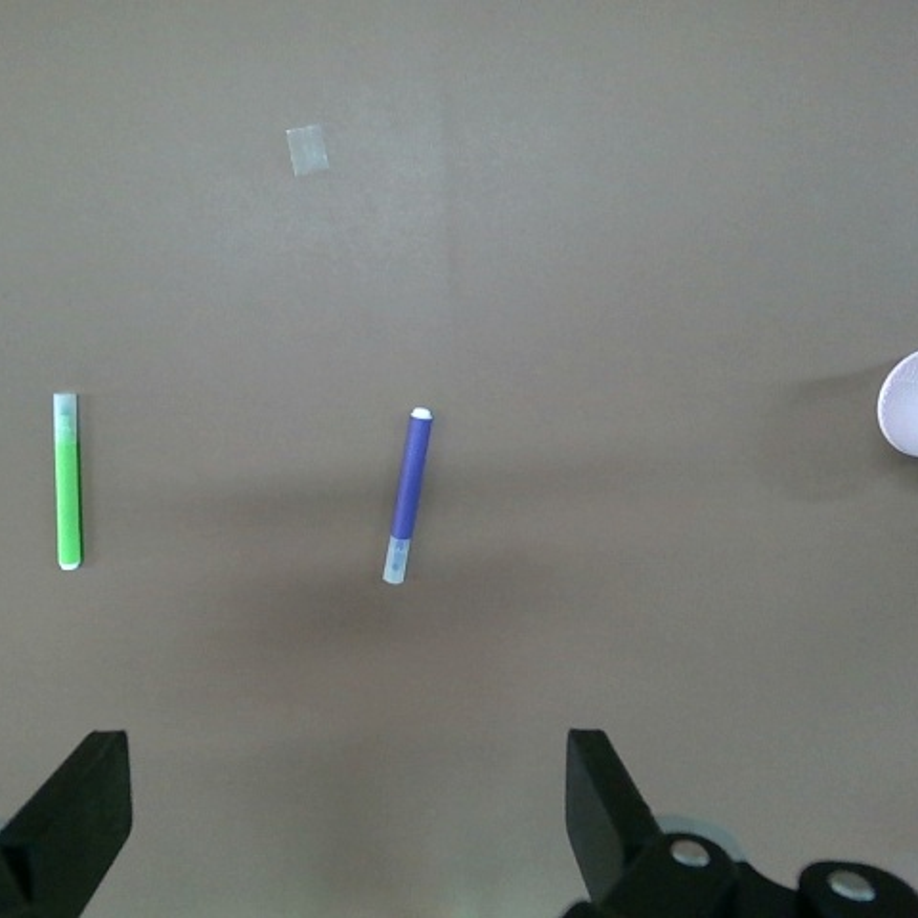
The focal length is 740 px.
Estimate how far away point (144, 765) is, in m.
0.59
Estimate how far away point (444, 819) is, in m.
0.60
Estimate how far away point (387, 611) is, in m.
0.56
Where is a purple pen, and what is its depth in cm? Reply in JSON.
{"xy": [421, 419], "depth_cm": 52.9}
